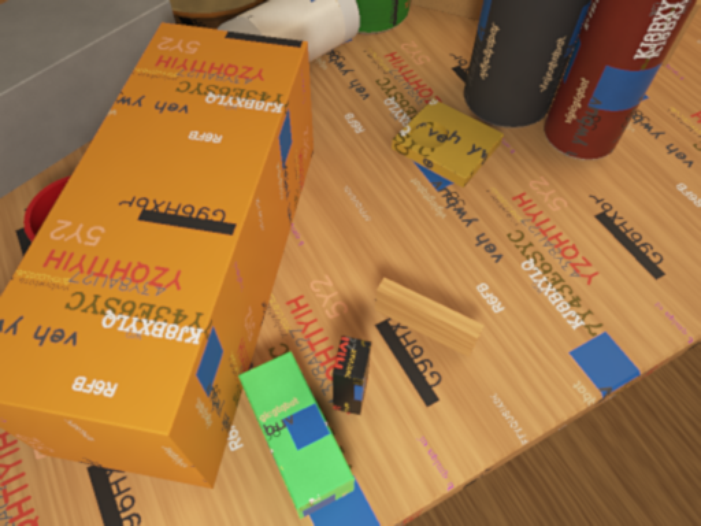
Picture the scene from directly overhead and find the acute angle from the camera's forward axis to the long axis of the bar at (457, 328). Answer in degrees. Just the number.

62

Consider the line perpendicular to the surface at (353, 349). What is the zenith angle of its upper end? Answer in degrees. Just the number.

0

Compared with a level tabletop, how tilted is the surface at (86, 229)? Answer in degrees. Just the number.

0

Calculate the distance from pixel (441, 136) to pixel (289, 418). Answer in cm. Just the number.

23.7

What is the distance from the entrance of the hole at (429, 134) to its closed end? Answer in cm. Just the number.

0.5

